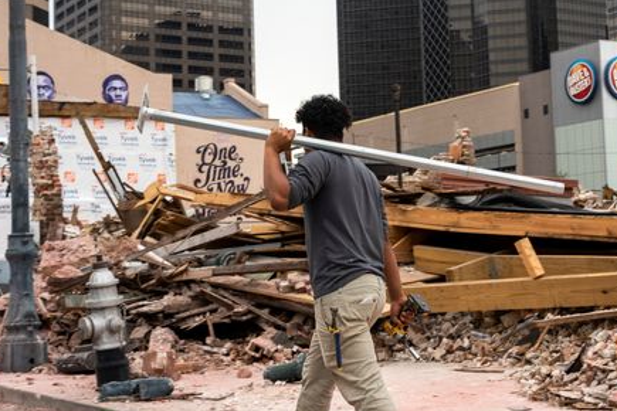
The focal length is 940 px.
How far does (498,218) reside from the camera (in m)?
9.59

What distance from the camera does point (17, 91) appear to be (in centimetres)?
1098

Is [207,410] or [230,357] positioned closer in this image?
[207,410]

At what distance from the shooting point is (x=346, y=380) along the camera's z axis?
173 inches

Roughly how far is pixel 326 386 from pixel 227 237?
7470 mm

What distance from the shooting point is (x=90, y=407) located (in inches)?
302

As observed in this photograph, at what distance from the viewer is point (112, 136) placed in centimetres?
2540

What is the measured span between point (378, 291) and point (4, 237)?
68.4ft

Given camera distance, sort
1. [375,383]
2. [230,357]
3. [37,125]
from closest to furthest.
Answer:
[375,383] → [230,357] → [37,125]

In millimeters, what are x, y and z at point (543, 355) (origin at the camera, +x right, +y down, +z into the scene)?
(1996, 1274, 7901)

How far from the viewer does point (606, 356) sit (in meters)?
6.78

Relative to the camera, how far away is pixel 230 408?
23.9 feet

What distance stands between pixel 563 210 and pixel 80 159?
17923mm

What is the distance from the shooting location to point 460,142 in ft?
51.7

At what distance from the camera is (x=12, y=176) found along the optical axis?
11128 millimetres

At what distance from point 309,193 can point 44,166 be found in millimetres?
16996

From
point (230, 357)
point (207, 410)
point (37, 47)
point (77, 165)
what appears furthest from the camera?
point (37, 47)

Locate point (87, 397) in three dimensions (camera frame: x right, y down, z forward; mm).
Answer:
(-1835, 1604, 8220)

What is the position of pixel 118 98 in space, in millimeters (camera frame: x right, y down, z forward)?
(-9220, -5257, 47209)

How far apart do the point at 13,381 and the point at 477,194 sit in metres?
5.09

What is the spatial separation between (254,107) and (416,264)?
1712 inches

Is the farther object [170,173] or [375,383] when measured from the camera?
[170,173]

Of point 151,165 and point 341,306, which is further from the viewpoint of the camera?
point 151,165
